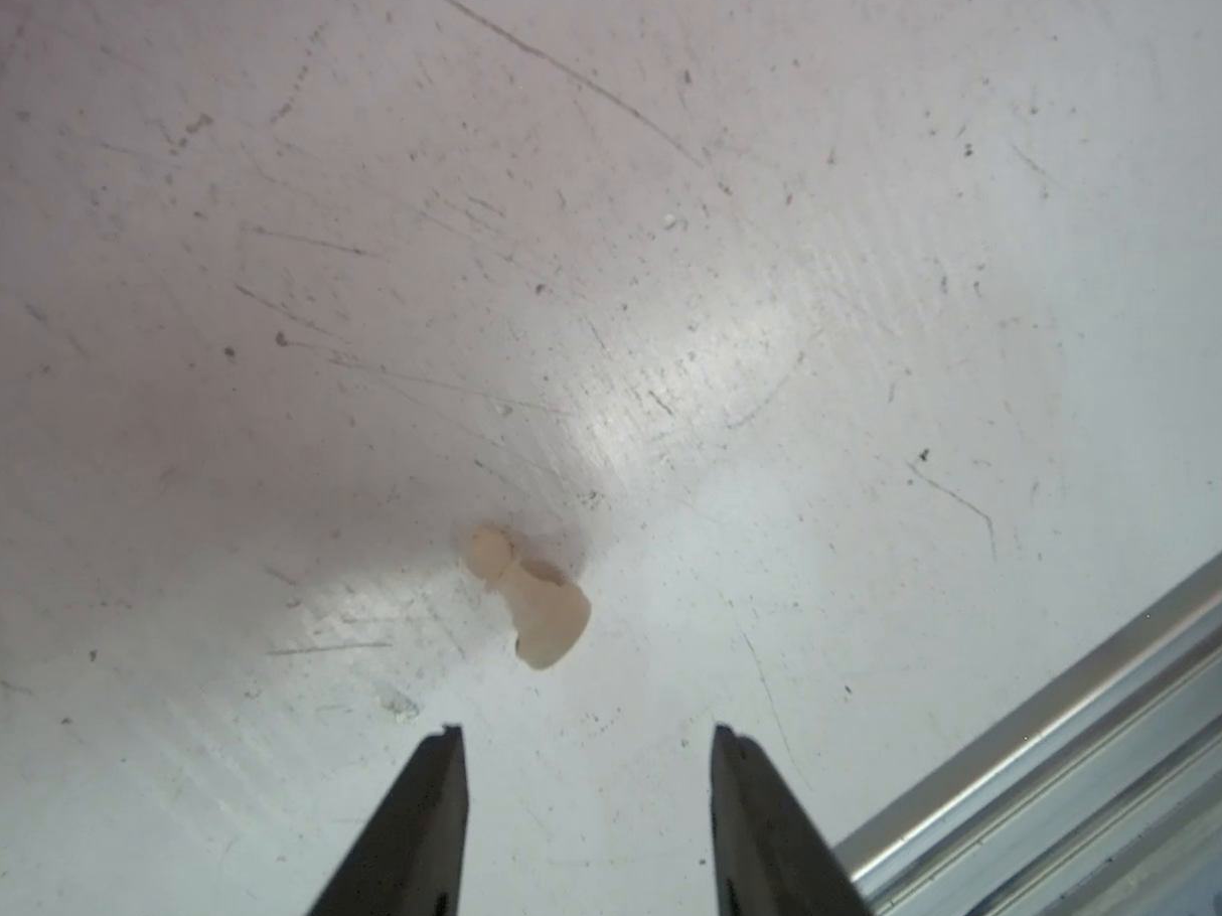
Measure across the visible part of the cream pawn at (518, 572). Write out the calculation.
Physical span ≈ 2.9 cm
Edge pixels: (492, 527), (567, 653)
Apparent span = √((567 - 492)² + (653 - 527)²) = 147 px
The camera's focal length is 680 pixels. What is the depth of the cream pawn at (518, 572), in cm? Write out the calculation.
Depth = focal length · physical span / apparent span = 680 · 2.9 / 147 = 13.4 cm
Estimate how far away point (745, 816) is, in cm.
7.7
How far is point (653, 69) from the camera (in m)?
0.110
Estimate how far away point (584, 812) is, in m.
0.145
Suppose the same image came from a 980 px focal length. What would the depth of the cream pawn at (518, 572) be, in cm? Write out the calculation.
Depth = focal length · physical span / apparent span = 980 · 2.9 / 147 = 19.3 cm
